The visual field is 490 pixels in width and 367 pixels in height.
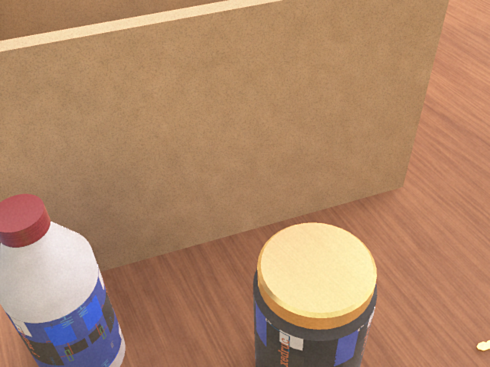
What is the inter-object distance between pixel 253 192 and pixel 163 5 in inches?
10.09

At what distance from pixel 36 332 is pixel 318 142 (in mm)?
261

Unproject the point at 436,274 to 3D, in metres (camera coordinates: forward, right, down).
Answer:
(0.455, 0.164, 0.078)

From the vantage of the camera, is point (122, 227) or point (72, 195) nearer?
point (72, 195)

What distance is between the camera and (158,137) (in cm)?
39.2

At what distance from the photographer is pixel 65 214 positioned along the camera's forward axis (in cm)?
41.1

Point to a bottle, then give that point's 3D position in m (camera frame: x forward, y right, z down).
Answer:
(54, 290), at (0.312, -0.112, 0.063)

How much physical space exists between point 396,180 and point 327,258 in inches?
9.81

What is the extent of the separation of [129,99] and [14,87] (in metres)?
0.073

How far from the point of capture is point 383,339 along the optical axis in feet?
1.350

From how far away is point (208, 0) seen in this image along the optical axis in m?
0.598

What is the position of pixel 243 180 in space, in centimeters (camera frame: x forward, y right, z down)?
(45.2, -0.1, -0.2)

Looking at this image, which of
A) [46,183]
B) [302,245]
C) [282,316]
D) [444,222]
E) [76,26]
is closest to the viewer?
[282,316]

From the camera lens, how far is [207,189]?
44.5 cm

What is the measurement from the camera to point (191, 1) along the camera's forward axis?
59.2 centimetres

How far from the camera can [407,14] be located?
0.394 meters

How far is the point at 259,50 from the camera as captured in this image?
14.64 inches

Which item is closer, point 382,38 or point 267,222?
point 382,38
